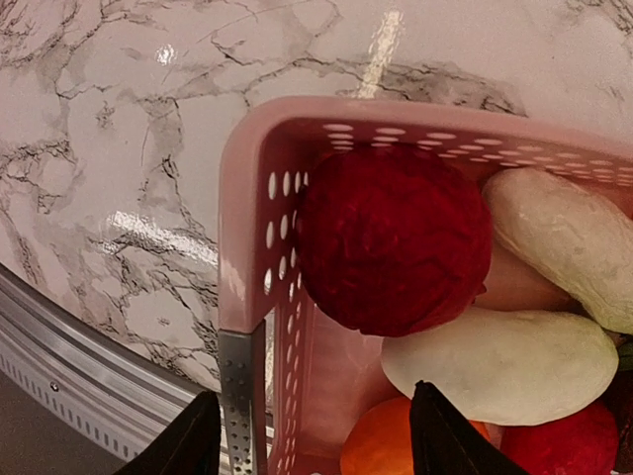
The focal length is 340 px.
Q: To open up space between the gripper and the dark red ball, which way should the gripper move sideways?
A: left
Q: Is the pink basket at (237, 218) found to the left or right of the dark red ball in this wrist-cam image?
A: left
